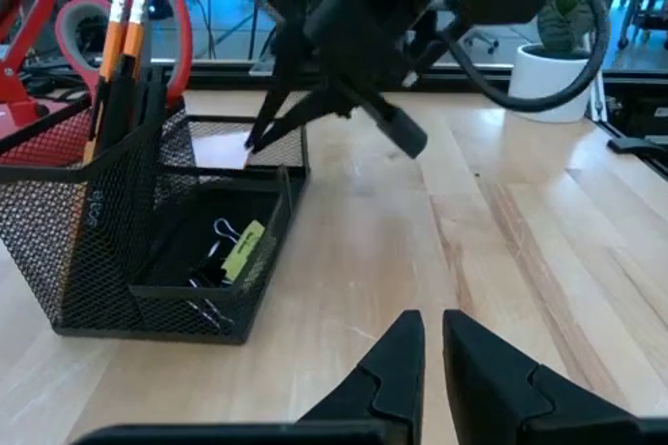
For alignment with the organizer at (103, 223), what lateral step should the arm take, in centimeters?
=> 13.8 to the left
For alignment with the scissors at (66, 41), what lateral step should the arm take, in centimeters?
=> 19.6 to the left
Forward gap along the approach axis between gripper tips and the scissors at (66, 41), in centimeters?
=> 17.8
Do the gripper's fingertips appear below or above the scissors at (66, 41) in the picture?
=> Below.
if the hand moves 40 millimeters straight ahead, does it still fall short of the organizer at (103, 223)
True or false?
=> True.
